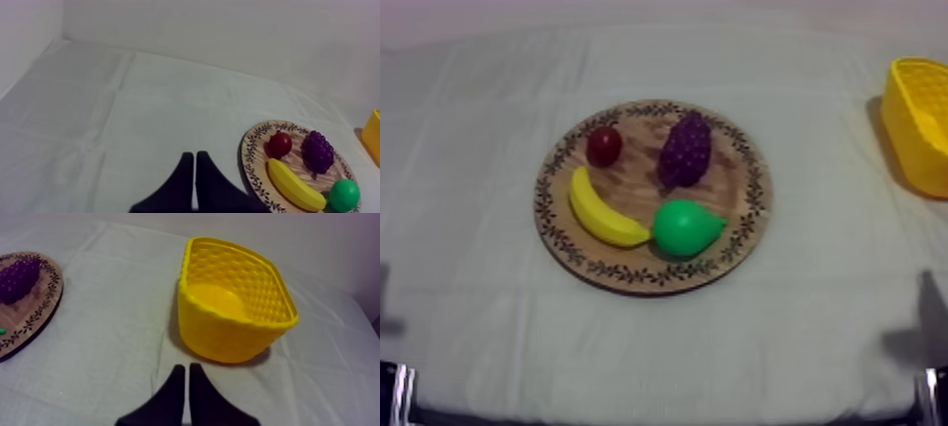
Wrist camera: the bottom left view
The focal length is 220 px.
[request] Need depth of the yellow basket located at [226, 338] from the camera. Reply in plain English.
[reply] The yellow basket located at [226, 338] sits about 0.281 m away.
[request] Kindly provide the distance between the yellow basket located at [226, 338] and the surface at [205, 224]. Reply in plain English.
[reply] 0.439 m or so.
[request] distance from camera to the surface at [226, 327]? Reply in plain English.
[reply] Its depth is about 0.267 m.
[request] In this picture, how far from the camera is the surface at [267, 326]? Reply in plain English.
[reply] That's 0.263 m.
